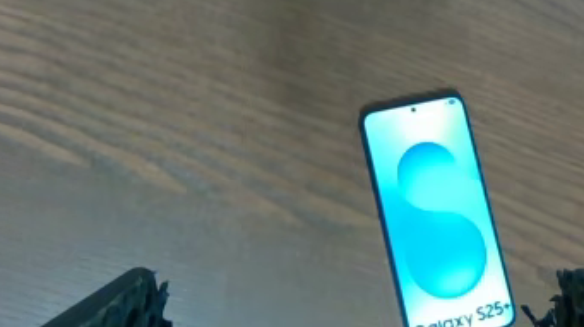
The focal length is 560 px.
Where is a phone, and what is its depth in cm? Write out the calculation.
Position in the image: (444, 249)
Opposite edges: (384, 231), (488, 208)
Size in pixels = √((488 − 384)² + (231 − 208)²) = 107 px
True size ≈ 7.2 cm
Distance = focal length × true size / size in pixels = 560 × 7.2 / 107 = 37.7 cm
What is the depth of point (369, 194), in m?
0.365
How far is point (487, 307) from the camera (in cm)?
36.0
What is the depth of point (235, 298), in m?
0.334
